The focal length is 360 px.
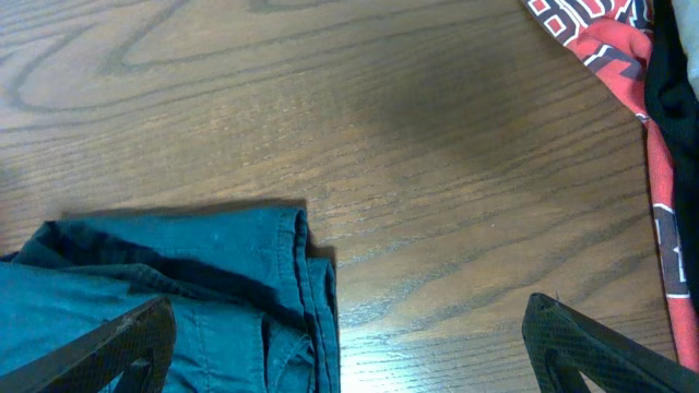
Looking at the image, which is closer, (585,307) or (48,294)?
(585,307)

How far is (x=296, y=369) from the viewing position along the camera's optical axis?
0.22m

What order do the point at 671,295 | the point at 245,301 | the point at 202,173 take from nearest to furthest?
the point at 671,295
the point at 245,301
the point at 202,173

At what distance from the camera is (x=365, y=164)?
0.24m

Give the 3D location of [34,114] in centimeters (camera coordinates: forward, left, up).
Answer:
(30.6, 27.2, 7.1)

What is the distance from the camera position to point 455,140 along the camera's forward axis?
22.5 cm

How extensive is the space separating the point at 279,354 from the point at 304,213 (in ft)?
0.30

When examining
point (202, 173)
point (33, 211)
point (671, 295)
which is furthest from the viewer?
point (33, 211)

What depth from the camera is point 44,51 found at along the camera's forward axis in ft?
1.02

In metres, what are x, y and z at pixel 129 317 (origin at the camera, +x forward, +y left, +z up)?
(0.079, 0.049, -0.027)

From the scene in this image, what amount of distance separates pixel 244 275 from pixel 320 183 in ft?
0.27

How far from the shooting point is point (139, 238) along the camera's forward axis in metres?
0.26

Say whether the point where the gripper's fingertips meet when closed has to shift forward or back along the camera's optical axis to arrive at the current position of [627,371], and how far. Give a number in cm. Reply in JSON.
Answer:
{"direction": "back", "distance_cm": 3.4}

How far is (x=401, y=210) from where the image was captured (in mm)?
228

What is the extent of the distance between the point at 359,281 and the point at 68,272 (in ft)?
0.67

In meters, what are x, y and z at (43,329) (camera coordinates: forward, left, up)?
(0.253, 0.219, -0.097)

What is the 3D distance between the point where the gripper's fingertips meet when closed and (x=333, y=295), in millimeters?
139

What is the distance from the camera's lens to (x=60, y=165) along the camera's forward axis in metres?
0.29

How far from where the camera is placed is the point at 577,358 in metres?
0.07

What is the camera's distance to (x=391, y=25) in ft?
0.80

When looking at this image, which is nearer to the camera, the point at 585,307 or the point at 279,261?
the point at 585,307

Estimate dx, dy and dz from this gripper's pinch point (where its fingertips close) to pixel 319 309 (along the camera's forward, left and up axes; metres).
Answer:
(0.135, 0.017, -0.039)

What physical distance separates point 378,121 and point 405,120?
0.02 m

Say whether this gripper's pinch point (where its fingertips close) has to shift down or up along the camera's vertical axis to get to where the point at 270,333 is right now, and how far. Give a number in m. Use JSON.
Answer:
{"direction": "down", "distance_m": 0.053}

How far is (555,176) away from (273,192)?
0.18m

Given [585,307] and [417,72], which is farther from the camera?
[417,72]

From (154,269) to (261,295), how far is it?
0.09 metres
